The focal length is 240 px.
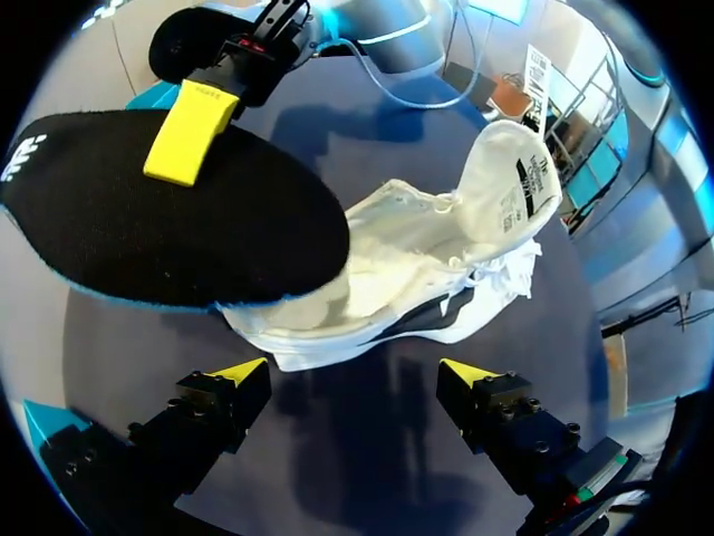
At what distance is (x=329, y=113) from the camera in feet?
1.21

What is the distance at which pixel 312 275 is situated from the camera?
8.9 centimetres

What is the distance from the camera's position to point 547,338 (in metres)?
0.20

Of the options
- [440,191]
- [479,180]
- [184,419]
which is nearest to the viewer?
[184,419]

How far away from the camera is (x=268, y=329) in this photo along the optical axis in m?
0.12

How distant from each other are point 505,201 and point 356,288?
131 mm

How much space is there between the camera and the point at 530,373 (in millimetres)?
190

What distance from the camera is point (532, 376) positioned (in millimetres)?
188

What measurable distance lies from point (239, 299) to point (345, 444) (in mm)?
177

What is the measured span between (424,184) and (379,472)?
0.33 metres

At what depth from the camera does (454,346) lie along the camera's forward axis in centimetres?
20.5

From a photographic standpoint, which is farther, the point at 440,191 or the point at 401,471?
the point at 440,191

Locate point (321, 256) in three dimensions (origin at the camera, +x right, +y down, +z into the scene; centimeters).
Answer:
(-1.4, -0.7, 9.6)

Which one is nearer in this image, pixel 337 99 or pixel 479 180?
pixel 479 180

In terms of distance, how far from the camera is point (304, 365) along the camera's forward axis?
18.9 centimetres

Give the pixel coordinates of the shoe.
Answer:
(446, 257)

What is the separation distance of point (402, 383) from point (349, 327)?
10.2cm

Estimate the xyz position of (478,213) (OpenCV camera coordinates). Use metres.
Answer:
(0.083, -0.040, 0.141)
